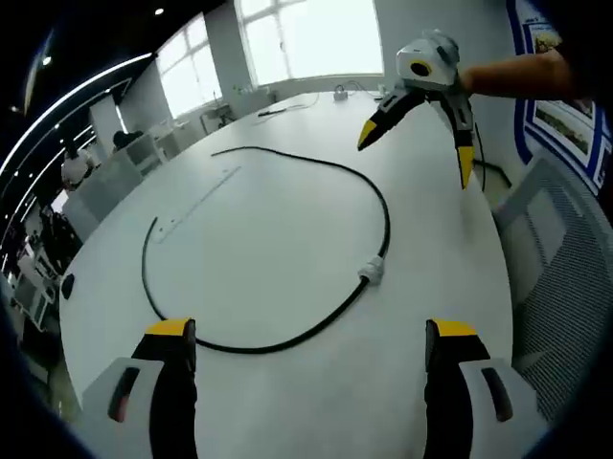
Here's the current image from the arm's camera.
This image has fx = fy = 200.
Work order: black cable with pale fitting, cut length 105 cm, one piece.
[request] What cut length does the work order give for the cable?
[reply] The work order gives a cut length of 105 cm.
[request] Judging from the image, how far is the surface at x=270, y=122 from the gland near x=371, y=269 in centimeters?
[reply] 89.7 centimeters
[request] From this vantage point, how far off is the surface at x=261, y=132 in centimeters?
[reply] 75.1 centimeters
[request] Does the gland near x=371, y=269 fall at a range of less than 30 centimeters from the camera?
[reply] yep
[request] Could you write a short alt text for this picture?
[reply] A black cable with a pale fitting lies curved on a white table as a hand holds a gripper with yellow-tipped fingers nearby.
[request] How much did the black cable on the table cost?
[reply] Can't tell from the photo.
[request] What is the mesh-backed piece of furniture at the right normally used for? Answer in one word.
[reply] Sitting
